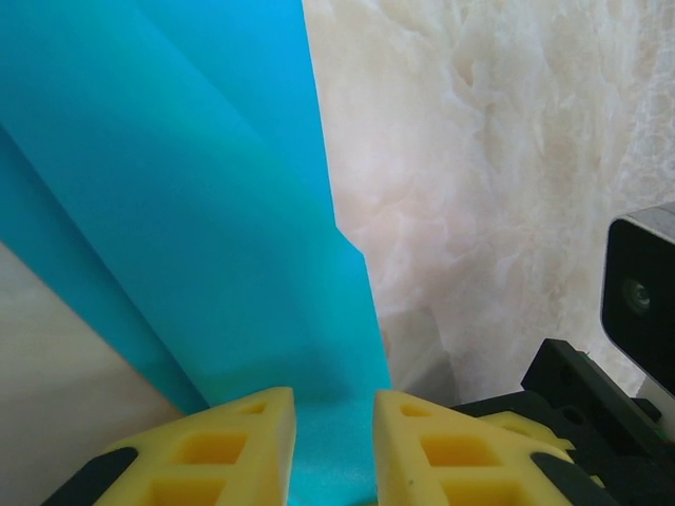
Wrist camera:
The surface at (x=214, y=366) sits 8.8 cm from the camera.
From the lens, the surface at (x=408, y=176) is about 12.7 cm away.
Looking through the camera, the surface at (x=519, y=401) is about 11.6 cm away.
